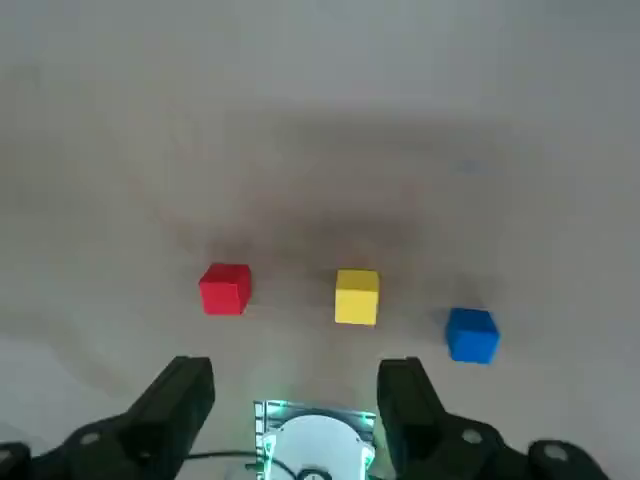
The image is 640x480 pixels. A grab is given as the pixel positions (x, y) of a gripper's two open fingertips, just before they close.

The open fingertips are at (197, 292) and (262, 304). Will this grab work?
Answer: Yes

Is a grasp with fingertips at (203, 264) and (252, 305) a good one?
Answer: Yes

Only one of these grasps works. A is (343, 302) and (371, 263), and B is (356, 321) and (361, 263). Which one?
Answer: B

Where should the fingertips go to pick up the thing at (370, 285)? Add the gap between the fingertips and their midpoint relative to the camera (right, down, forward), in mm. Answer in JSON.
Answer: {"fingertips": [[329, 291], [384, 294]], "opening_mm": 70, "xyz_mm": [43, 62, 489]}

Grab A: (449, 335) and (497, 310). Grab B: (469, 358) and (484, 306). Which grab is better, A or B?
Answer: B

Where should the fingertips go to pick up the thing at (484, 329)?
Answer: [[437, 331], [501, 335]]

